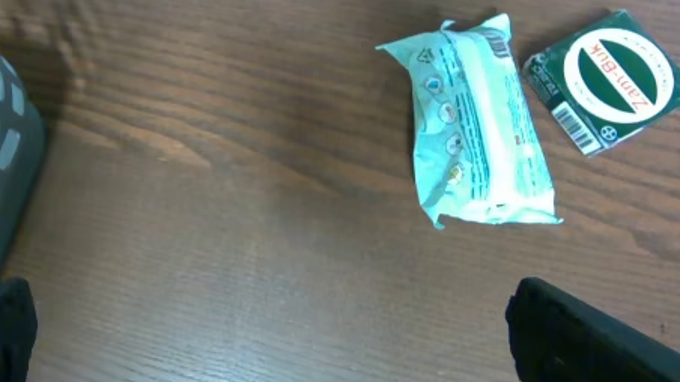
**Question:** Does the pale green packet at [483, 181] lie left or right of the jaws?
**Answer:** Right.

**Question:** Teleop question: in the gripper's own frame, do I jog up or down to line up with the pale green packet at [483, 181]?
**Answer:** Down.

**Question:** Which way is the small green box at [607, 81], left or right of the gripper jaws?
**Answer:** Right.

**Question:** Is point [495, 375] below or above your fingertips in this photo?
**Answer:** Below.

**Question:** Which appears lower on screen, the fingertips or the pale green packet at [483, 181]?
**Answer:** The fingertips.

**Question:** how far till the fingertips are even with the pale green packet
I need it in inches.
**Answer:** Approximately 5.6 inches.

